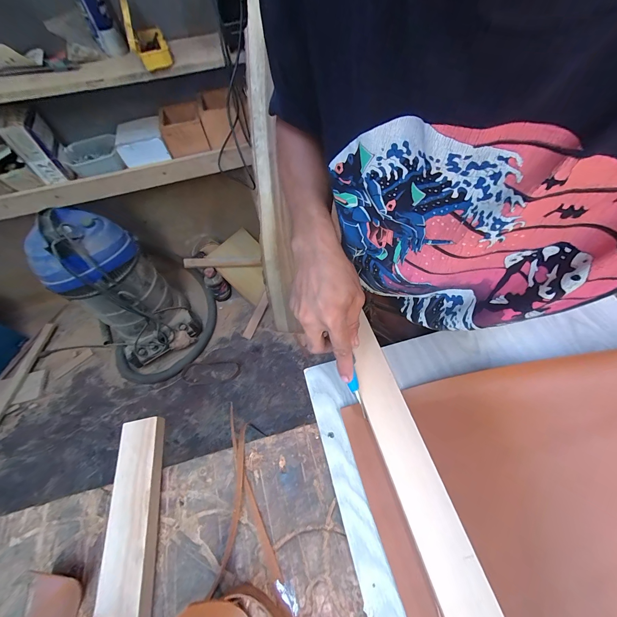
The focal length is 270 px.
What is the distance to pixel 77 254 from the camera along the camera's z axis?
85.4 cm

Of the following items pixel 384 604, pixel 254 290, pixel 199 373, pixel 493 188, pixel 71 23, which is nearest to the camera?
pixel 493 188

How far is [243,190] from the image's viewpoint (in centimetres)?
125.5

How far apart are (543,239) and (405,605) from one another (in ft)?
1.126

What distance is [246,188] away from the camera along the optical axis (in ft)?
4.078

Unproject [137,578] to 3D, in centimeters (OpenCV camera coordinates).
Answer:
(-16.7, 26.5, 26.5)

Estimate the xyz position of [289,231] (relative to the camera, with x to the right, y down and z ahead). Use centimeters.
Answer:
(-6.4, -25.7, 89.8)

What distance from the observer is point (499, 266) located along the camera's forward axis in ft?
0.812

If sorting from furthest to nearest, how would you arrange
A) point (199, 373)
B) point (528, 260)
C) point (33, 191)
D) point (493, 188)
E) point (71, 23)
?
point (199, 373)
point (33, 191)
point (71, 23)
point (528, 260)
point (493, 188)

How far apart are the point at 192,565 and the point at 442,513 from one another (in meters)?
0.266

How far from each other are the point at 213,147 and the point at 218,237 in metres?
0.648

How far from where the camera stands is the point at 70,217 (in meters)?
0.895

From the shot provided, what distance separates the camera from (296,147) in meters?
0.331

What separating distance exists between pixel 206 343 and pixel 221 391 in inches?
10.19

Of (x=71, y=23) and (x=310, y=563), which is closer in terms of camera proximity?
(x=310, y=563)

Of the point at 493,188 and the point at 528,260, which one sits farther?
the point at 528,260

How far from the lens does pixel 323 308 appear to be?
0.284 meters

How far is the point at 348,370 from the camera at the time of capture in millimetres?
308

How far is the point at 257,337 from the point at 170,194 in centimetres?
78.4

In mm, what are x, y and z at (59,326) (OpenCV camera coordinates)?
(-1356, 98, 1466)

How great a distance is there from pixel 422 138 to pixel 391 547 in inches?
14.64

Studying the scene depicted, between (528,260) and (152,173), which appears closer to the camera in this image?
(528,260)

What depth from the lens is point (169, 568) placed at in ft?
0.929
